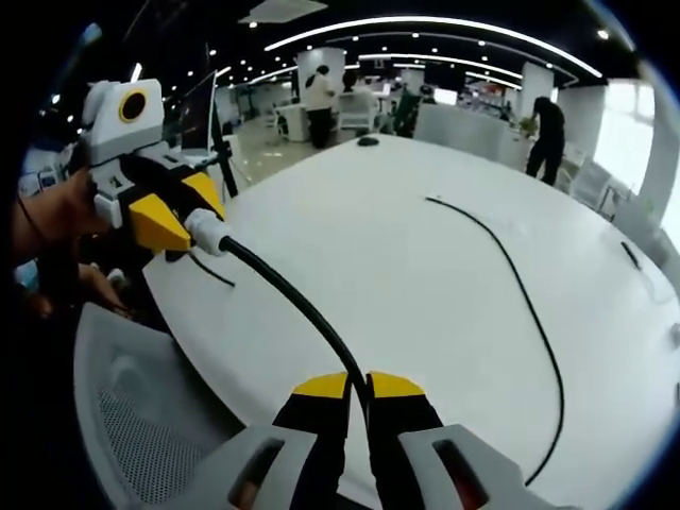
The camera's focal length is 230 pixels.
Query: What distance is the gland at (x=207, y=233) from the camera at? Tell me briefly.
Result: Around 4 in.
Query: Q: distance between the surface at (x=282, y=337) and the surface at (x=397, y=352)? Tell me briefly.
Result: approx 6 in
Query: Is the surface at (x=228, y=123) or is the surface at (x=282, y=337) the farther one from the camera? Tell me briefly.
Result: Farther: the surface at (x=228, y=123)
